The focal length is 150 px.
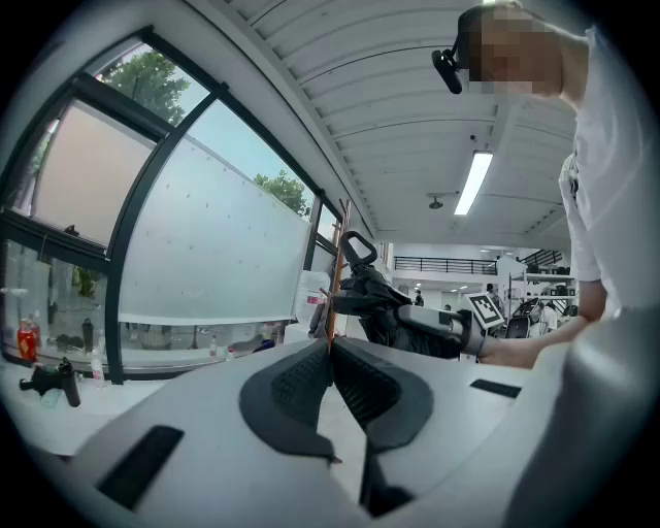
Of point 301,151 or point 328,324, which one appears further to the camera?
point 301,151

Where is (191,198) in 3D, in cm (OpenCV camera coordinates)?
(-96.1, -43.8, 81.8)

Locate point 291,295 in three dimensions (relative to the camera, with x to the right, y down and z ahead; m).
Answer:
(-0.465, 0.399, 1.790)

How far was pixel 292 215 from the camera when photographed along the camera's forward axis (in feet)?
5.705

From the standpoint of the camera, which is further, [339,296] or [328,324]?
[328,324]

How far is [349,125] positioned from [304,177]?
2.727 feet

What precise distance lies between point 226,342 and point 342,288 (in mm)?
1579

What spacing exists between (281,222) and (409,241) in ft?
10.114

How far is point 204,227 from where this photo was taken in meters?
0.934

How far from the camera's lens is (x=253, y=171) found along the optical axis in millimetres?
1275

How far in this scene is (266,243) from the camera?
1445 millimetres

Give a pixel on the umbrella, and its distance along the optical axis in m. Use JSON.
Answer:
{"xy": [376, 299], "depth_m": 0.220}

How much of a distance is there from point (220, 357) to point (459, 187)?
3.619 m

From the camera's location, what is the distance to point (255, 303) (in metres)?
1.356

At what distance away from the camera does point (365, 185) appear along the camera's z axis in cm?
230.3

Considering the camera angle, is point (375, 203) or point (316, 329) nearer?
point (316, 329)

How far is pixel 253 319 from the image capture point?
1.334m

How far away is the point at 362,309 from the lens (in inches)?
8.98
